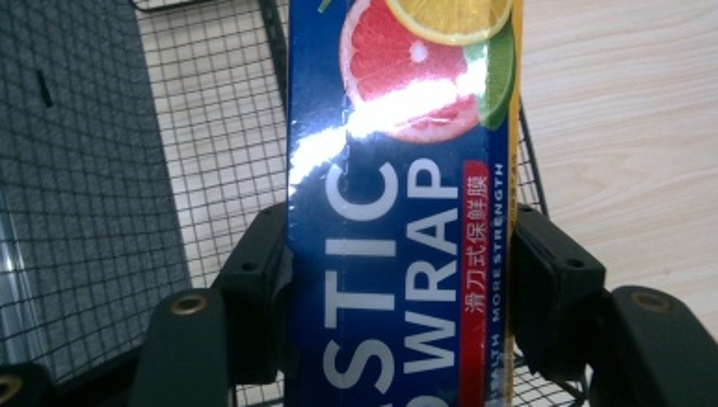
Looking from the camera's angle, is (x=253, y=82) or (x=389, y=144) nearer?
(x=389, y=144)

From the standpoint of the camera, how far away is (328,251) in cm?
8.2

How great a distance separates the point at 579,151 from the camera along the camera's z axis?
361mm

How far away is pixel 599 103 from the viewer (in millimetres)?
365

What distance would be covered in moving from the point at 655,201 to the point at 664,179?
0.022 meters

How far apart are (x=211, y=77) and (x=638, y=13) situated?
39.2 centimetres

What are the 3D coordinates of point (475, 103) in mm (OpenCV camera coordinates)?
(23, -20, 80)

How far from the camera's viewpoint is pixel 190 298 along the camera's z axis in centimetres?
6.9

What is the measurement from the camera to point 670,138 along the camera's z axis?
365mm

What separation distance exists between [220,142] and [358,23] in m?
0.296

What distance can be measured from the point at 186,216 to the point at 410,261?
310 millimetres

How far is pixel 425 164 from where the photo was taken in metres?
0.081

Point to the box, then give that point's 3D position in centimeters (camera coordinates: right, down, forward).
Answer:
(398,212), at (0.8, 0.2, 8.1)

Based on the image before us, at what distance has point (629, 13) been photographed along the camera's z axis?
0.370 meters

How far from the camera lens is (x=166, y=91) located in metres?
0.351

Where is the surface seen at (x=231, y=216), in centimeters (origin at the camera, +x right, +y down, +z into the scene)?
(-11.0, 1.1, 34.8)
